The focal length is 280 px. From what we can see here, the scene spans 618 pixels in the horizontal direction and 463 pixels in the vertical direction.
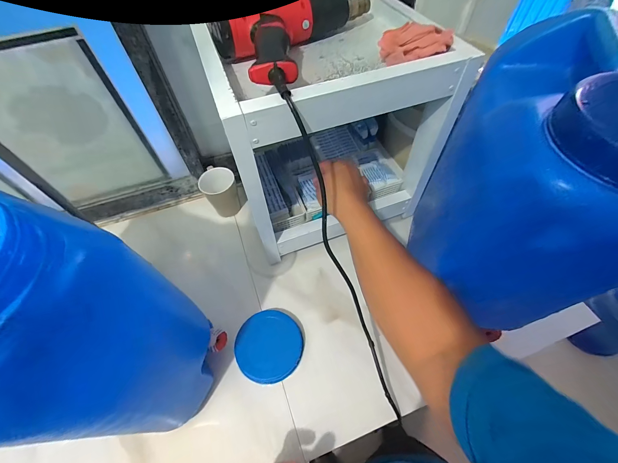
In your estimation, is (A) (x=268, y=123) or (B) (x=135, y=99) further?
(B) (x=135, y=99)

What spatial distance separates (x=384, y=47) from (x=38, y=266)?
0.465m

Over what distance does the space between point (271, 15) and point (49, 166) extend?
20.41 inches

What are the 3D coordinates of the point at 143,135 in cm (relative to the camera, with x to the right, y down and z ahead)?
(-34.2, -19.8, 57.4)

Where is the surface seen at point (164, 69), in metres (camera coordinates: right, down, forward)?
(-0.279, -0.314, 0.539)

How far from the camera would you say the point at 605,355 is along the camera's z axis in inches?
46.99

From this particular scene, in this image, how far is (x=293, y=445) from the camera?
43.6 cm

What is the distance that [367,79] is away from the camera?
0.357 meters

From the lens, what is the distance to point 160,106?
0.531m

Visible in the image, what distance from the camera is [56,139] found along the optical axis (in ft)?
1.738

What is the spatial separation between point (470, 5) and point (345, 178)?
0.488m

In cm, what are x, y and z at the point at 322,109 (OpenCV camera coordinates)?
(1.7, -15.8, 35.8)

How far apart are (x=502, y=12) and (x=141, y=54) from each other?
75.6 cm

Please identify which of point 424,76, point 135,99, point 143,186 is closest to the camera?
point 424,76

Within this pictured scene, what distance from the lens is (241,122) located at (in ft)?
1.067

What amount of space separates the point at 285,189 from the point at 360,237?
271 mm

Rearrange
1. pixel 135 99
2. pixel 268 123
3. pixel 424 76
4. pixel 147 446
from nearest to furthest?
pixel 268 123 → pixel 424 76 → pixel 147 446 → pixel 135 99

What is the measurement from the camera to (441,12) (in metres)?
0.583

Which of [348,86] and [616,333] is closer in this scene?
[348,86]

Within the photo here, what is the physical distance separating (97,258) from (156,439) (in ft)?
1.302

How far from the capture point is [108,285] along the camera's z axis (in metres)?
0.237

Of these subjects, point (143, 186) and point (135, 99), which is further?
point (143, 186)

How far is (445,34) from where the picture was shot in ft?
1.279
